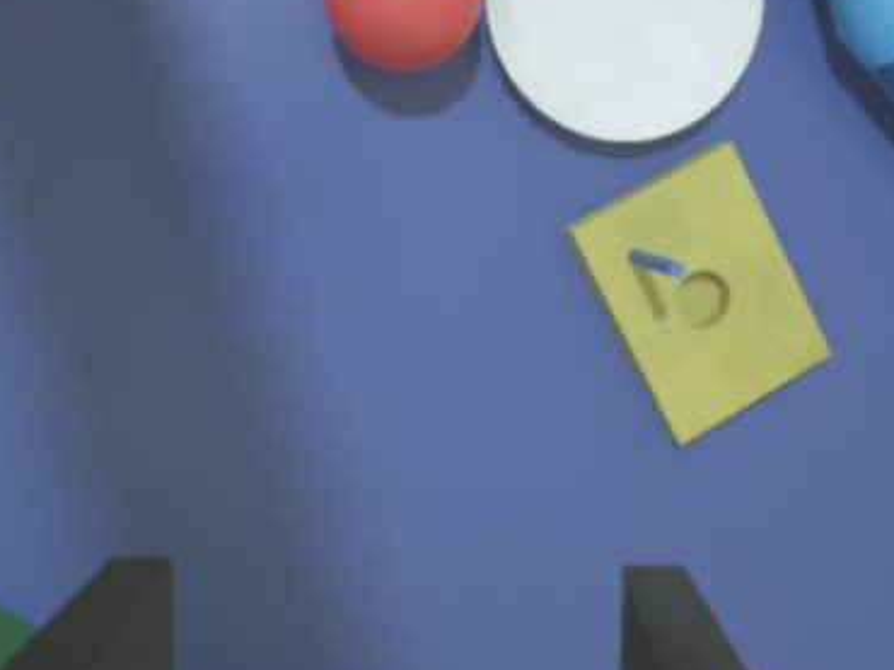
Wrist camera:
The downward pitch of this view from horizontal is 76 deg.
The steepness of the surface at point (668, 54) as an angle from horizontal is 0 deg.
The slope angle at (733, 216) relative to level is 0 deg.
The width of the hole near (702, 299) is 3 cm.
